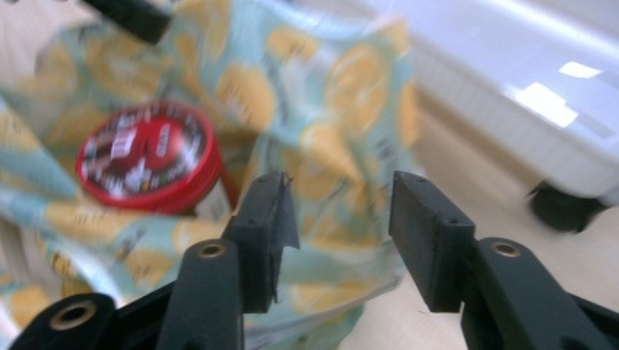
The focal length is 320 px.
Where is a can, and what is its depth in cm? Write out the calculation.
Position in the image: (146, 165)
Opposite edges: (82, 147), (221, 163)
Size in pixels = sqrt((221 - 82)**2 + (163 - 147)**2) = 140 px
Real size ~ 6.6 cm
Distance = focal length * real size / size in pixels = 320 * 6.6 / 140 = 15.1 cm
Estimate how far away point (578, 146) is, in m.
0.170
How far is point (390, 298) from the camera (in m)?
0.189
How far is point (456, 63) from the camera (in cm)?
20.1
